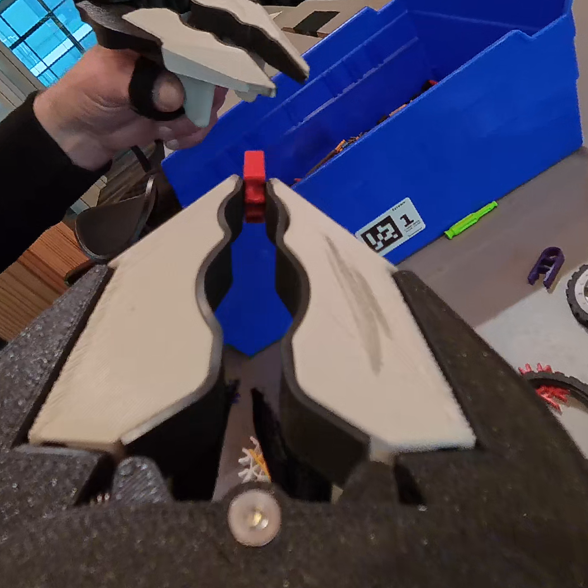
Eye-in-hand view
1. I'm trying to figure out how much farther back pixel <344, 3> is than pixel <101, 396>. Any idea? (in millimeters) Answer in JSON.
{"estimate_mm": 1230}
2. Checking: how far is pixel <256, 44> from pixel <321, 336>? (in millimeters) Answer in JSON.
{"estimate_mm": 209}
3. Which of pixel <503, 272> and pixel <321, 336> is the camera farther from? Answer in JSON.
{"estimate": "pixel <503, 272>"}
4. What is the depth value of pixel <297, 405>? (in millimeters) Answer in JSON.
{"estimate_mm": 75}
